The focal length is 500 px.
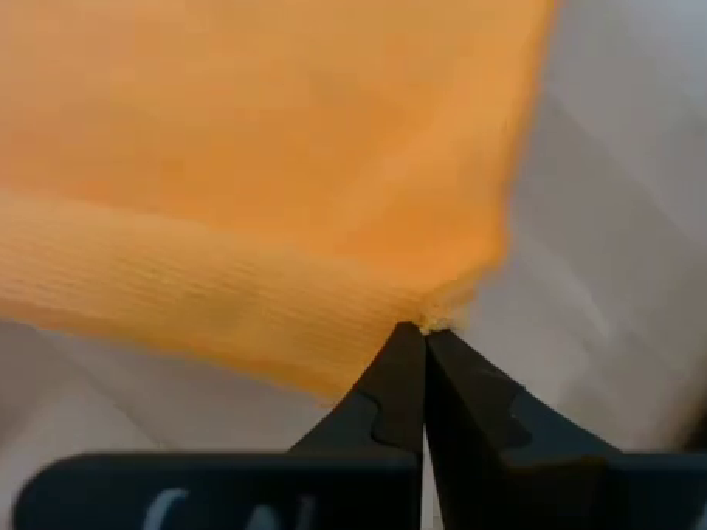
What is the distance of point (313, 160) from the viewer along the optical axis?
0.553 feet

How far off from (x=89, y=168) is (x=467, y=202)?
122mm

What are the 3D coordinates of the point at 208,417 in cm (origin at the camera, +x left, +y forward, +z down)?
(4.5, 15.9, 4.8)

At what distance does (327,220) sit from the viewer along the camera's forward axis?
165 millimetres

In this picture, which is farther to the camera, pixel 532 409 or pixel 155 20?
pixel 155 20

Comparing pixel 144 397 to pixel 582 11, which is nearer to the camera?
pixel 144 397

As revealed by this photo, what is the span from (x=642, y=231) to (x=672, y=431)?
0.078 meters

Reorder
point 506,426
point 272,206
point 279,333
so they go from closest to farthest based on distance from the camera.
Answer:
point 506,426
point 279,333
point 272,206

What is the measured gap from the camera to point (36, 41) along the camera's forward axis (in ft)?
0.525

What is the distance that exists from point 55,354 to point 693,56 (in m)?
0.264

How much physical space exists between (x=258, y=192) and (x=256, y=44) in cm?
5.1

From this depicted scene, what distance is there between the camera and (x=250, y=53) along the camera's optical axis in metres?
0.169

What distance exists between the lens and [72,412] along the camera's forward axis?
0.508ft

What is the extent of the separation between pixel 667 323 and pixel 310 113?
0.158 m

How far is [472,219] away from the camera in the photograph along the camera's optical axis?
17.0 cm

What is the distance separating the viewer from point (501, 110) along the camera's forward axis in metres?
0.178

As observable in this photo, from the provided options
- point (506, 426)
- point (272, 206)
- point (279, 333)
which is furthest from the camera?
point (272, 206)

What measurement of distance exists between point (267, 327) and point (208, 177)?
0.192ft

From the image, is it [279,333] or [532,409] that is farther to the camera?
[279,333]

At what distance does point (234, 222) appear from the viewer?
0.534 ft

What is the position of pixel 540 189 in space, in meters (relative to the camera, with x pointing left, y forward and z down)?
(-0.071, 0.187, -0.029)

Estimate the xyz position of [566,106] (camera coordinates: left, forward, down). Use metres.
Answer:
(-0.084, 0.191, -0.062)

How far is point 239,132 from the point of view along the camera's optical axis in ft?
0.546
